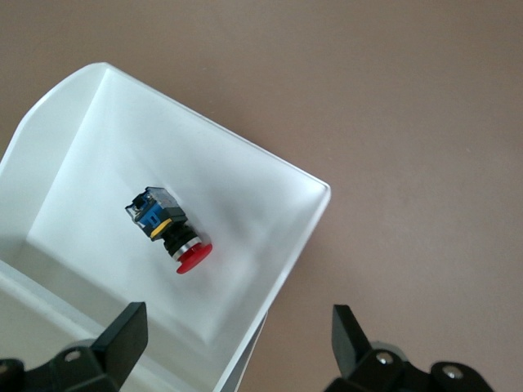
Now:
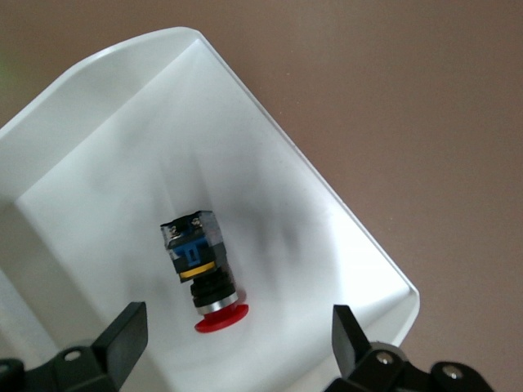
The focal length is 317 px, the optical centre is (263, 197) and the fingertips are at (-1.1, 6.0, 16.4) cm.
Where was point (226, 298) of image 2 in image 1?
[190, 241]
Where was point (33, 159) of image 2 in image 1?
[25, 199]
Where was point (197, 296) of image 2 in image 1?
[169, 248]
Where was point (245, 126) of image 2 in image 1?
[164, 117]
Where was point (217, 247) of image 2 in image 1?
[172, 208]
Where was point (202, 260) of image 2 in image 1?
[161, 220]
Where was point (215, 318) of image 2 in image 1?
[187, 259]
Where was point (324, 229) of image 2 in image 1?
[248, 168]
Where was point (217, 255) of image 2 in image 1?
[172, 213]
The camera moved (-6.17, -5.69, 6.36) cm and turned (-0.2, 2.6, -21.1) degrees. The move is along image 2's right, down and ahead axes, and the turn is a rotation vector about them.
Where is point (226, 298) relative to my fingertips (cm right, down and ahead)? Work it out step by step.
In image 1: (190, 241)
Lens distortion: small
Without the rotation = (190, 241) rotated by (0.2, -2.6, 21.1) degrees = (164, 208)
Shift in y = 208 − 298 = -90 px
Pixels from centre = 208 − 197 = 11 px
Depth = (focal length × move down − pixels from centre × move ahead) / shift = (317 × (-5.69) − 11 × 6.36) / (-90) = (-1803.73 − 69.96) / (-90) = -1873.69 / (-90) = 20.8 cm
Right of the camera = (x − centre x) × depth / focal length = (226 − 263) × 20.8 / 317 = -2.4 cm
Down from the camera = (y − centre y) × depth / focal length = (298 − 197) × 20.8 / 317 = 6.6 cm
Offset = (right, down, depth) − fingertips = (-2.4, 6.6, 20.8) − (-1.1, 6.0, 16.4) = (-1.3, 0.6, 4.4) cm
Is that point where the fingertips would close? no
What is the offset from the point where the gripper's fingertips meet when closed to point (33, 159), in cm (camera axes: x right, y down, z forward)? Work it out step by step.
In image 1: (25, 199)
Lens distortion: small
Without the rotation = (25, 199) rotated by (0.2, -2.6, 21.1) degrees = (18, 106)
Shift in y = 106 − 159 = -53 px
Pixels from centre = 106 − 197 = -91 px
Depth = (focal length × move down − pixels from centre × move ahead) / shift = (317 × (-5.69) − (-91) × 6.36) / (-53) = (-1803.73 − (-578.76)) / (-53) = -1224.97 / (-53) = 23.1 cm
Right of the camera ≈ -17.0 cm
Down from the camera ≈ -2.8 cm
Offset = (right, down, depth) − fingertips = (-17.0, -2.8, 23.1) − (-1.1, 6.0, 16.4) = (-15.9, -8.8, 6.7) cm
Is that point where the fingertips would close? no
